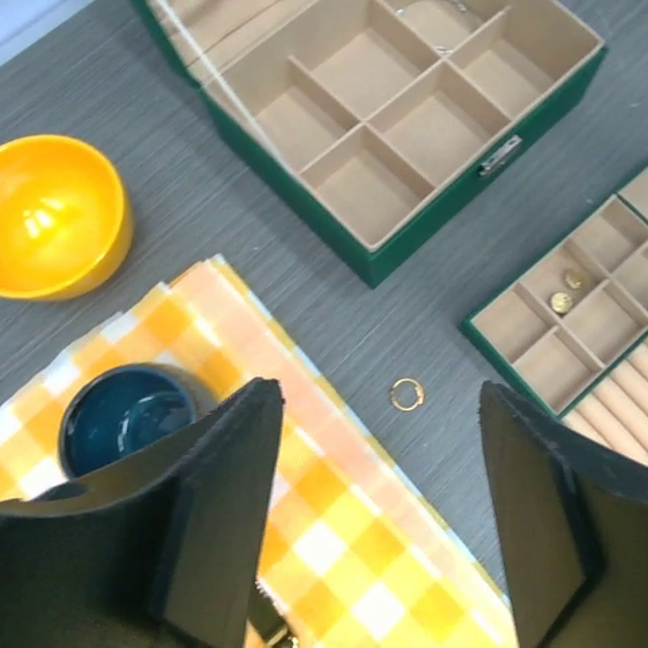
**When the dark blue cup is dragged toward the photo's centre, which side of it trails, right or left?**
left

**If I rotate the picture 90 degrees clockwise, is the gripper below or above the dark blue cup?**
below

